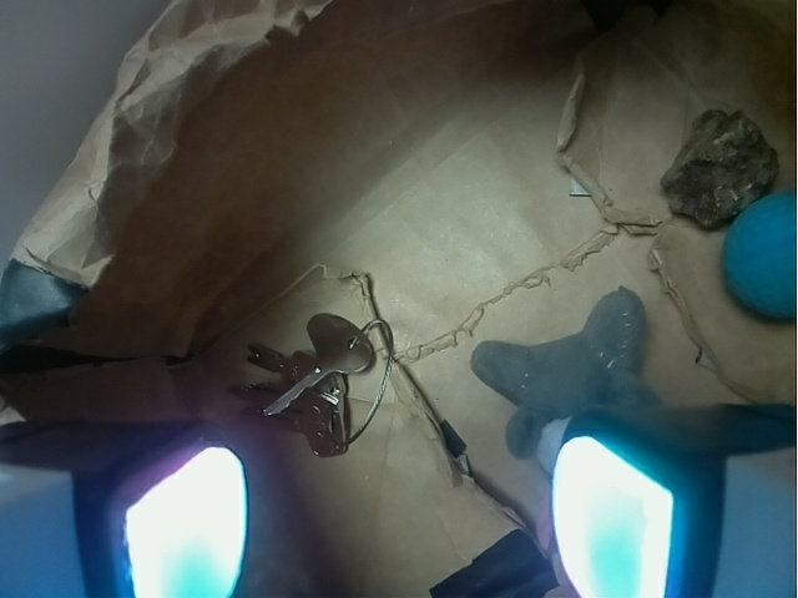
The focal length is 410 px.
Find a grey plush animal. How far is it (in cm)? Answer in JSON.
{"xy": [574, 366], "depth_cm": 13.2}
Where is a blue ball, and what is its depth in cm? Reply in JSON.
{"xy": [767, 256], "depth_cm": 11.1}
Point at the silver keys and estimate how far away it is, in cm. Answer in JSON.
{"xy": [317, 376], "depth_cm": 18.1}
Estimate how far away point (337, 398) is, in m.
0.18
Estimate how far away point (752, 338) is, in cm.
13.3
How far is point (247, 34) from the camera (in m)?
0.10
